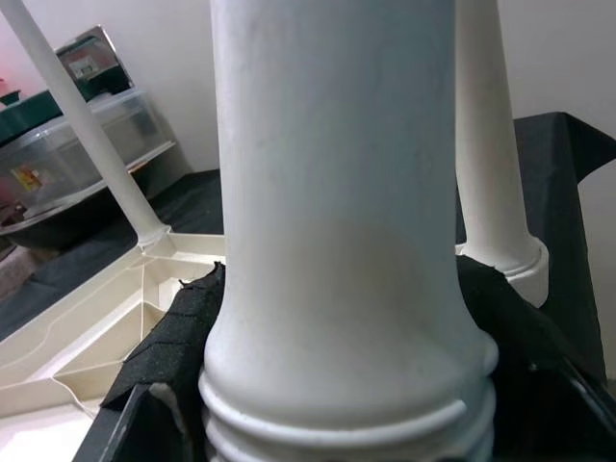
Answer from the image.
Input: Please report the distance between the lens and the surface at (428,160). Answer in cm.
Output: 6.0 centimetres
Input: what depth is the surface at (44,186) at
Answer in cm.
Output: 79.8 centimetres
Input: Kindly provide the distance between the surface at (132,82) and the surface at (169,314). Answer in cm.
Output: 96.4 centimetres
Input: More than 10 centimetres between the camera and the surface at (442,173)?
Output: no
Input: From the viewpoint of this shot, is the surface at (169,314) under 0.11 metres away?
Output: yes
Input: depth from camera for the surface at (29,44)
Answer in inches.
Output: 18.2 inches
